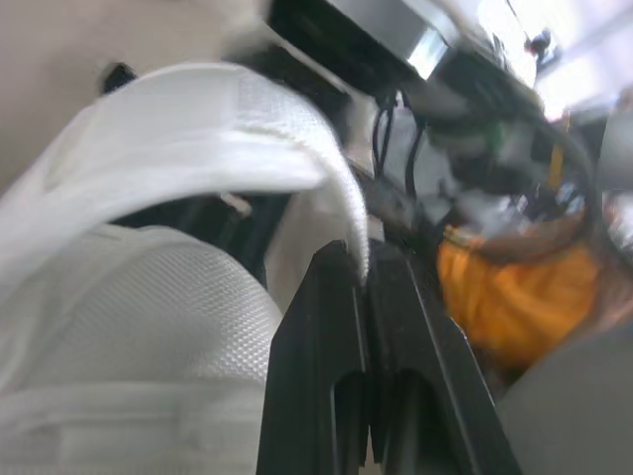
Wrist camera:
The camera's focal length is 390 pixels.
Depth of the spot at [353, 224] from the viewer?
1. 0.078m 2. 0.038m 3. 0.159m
1
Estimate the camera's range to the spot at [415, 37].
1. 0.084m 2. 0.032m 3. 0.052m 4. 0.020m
1
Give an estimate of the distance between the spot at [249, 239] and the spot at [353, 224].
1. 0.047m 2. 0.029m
1
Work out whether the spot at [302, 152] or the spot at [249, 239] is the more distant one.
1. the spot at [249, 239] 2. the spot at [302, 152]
1
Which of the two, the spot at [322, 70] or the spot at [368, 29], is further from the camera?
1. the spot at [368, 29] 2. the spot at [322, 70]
2
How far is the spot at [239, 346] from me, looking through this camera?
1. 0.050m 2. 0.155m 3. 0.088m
3
